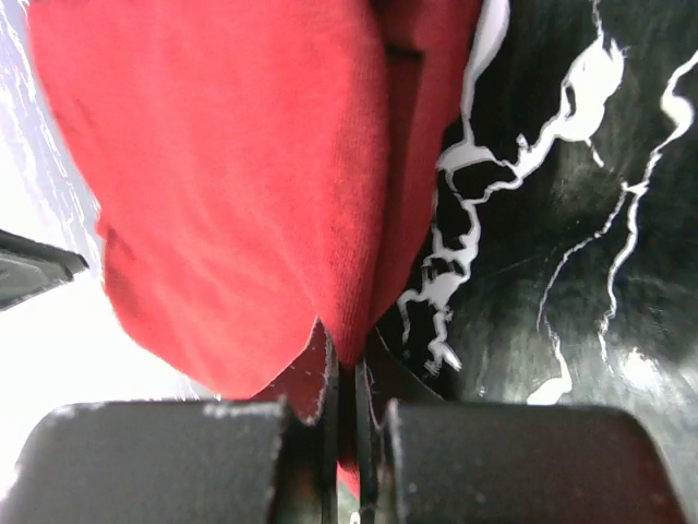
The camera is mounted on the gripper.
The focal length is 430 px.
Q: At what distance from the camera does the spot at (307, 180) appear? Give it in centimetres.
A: 13.3 centimeters
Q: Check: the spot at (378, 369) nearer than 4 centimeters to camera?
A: no
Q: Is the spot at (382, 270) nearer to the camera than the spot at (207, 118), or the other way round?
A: the spot at (382, 270)
